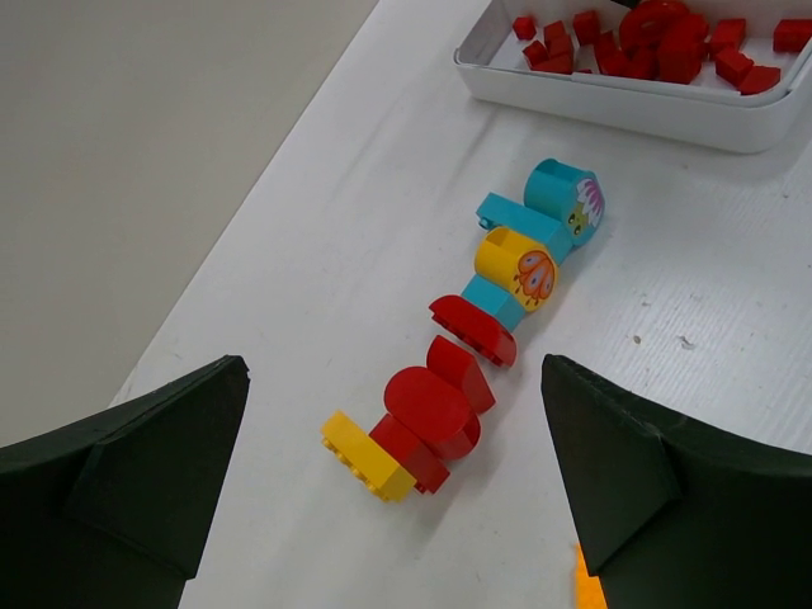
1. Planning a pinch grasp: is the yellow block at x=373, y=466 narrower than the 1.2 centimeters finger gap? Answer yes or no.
no
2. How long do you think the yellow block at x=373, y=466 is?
6.9 centimeters
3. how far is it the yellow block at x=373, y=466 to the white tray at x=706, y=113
30.3 centimeters
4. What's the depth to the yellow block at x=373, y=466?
30.0 centimeters
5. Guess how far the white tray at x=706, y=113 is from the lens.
31.1 centimeters
